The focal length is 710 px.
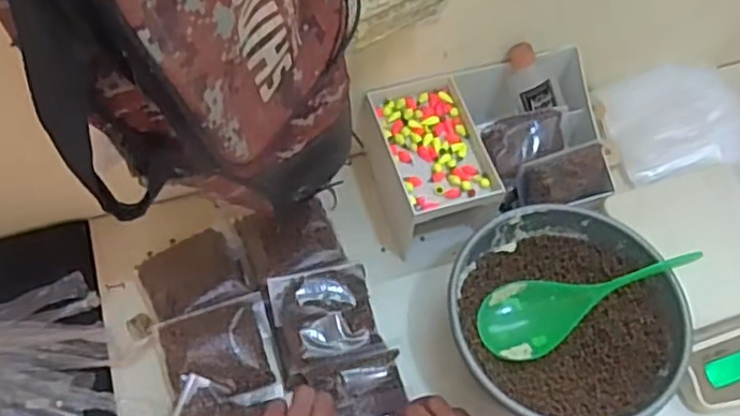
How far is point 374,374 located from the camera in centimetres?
63.9

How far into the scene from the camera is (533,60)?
708 mm

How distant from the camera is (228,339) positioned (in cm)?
62.7

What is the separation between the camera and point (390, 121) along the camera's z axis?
695 millimetres

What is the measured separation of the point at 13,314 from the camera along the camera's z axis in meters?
0.641

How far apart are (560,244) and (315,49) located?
32.5 cm

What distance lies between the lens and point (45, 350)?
2.069ft

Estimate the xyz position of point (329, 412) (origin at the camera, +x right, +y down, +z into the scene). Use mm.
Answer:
(-33, 168, 579)

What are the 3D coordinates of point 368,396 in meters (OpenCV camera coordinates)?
(-0.001, 0.169, 0.633)

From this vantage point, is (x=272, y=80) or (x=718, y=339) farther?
(x=718, y=339)

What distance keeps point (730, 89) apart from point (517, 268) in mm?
362

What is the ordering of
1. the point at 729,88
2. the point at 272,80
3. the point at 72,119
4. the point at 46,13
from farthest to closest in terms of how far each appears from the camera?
the point at 729,88 → the point at 272,80 → the point at 72,119 → the point at 46,13

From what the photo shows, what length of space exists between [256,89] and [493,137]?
0.356 metres

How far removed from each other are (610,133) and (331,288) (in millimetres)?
356

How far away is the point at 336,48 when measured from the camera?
18.35 inches

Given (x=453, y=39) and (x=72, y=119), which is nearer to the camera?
(x=72, y=119)

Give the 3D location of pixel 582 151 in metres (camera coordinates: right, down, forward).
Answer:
(0.214, -0.057, 0.716)

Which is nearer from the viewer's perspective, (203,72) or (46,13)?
(46,13)

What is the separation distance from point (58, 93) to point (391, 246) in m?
0.433

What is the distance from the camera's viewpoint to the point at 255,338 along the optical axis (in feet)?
2.104

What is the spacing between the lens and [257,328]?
25.47 inches

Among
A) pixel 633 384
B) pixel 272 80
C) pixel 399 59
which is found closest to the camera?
pixel 272 80

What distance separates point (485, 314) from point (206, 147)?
1.076 feet
